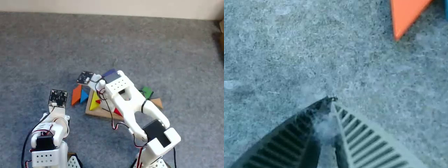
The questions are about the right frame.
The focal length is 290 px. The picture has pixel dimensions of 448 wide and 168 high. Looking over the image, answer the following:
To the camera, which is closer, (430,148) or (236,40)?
(430,148)

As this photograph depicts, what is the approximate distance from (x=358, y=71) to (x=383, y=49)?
1.6 centimetres

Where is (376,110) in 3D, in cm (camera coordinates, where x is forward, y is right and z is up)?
(13.8, 1.9, -1.2)

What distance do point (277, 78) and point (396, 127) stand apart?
6.3 centimetres

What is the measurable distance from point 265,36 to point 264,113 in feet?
0.13

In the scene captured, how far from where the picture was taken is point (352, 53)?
143 mm

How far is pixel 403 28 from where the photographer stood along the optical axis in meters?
0.13

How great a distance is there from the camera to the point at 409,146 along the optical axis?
0.14m

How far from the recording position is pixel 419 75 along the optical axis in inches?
5.37

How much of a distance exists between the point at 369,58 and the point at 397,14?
2.5 centimetres

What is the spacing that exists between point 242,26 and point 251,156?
0.08 metres

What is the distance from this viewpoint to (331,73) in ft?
0.47

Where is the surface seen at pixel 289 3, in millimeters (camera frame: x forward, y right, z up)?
(151, -24, 42)

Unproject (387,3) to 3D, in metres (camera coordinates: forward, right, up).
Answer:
(0.142, 0.025, 0.040)

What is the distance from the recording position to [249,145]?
0.15 m

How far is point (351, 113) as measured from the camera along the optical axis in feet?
0.38

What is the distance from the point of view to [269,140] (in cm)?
10.3

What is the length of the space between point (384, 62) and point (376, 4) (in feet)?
0.10

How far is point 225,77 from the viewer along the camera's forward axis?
0.15 m

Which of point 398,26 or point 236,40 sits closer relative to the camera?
point 398,26
